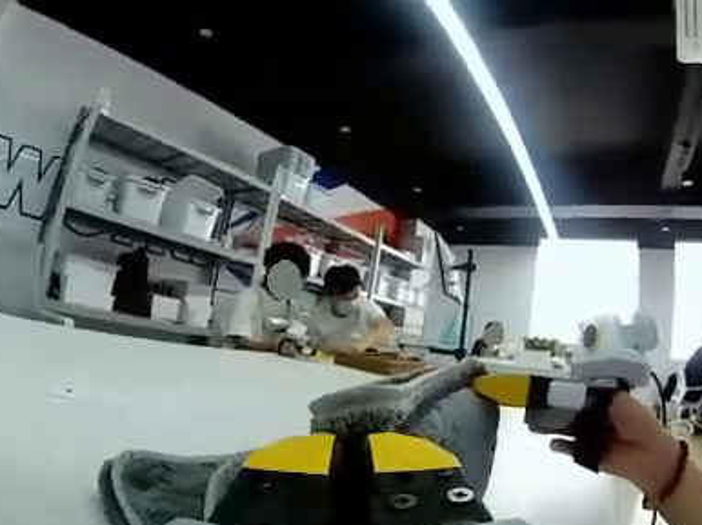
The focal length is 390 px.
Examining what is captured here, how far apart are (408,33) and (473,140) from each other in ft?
4.93

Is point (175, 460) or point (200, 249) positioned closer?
point (175, 460)

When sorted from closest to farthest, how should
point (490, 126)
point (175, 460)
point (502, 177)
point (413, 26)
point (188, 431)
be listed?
point (175, 460) → point (188, 431) → point (413, 26) → point (490, 126) → point (502, 177)

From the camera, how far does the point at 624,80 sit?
2.21 m

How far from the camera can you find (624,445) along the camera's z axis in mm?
235

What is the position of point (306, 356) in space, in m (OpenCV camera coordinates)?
(-0.175, 0.373, 1.486)

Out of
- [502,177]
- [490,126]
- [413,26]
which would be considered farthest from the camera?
[502,177]

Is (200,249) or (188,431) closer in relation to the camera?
(188,431)

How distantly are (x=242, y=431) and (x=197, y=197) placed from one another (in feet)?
7.28

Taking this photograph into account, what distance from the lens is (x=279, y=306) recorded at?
1981 millimetres

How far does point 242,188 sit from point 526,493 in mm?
2987

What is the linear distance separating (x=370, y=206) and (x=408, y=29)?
280.4cm

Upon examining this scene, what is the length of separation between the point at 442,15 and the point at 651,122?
2389 millimetres

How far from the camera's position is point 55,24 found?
5.859 feet

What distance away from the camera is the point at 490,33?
2.17 metres

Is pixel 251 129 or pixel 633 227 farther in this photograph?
pixel 633 227

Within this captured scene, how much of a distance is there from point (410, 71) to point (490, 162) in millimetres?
1599

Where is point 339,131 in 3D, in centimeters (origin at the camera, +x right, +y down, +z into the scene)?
(-11.1, -125.7, 355.8)

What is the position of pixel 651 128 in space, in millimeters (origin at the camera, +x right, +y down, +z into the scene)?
(2816, -1253, 2617)

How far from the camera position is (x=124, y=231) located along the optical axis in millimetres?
2269

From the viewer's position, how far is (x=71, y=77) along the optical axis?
2.00 metres

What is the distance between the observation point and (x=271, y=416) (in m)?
0.54

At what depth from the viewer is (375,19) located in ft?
7.14
